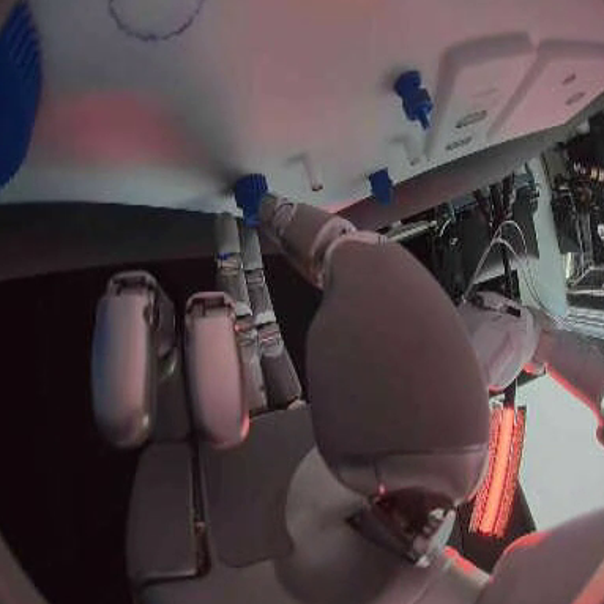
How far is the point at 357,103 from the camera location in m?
0.086

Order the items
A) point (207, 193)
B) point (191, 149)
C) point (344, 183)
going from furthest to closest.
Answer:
point (344, 183)
point (207, 193)
point (191, 149)

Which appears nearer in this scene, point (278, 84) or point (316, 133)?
point (278, 84)

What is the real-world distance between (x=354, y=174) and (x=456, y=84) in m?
0.109

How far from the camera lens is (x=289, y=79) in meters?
0.064

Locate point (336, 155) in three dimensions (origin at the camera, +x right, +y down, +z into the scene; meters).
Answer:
(0.024, -0.081, 0.133)

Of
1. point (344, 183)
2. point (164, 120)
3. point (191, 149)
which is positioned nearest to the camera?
point (164, 120)

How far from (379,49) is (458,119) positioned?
0.288 feet

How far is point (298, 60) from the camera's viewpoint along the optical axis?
5.7 centimetres

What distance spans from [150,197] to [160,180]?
15mm

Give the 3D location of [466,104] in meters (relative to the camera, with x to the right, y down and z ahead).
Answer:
(0.101, -0.095, 0.084)

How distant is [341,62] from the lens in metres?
0.061

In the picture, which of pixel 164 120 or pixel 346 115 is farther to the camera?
pixel 346 115

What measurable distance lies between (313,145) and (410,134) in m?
0.077

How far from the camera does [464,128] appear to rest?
0.364 feet

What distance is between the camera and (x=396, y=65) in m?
0.065

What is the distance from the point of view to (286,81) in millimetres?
65

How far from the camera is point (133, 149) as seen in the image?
6.3cm

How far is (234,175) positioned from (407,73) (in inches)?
4.14

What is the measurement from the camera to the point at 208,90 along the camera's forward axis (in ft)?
0.186

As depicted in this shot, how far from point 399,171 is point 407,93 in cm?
13.4

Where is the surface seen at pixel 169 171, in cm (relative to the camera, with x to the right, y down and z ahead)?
(-6.7, -5.2, 8.7)
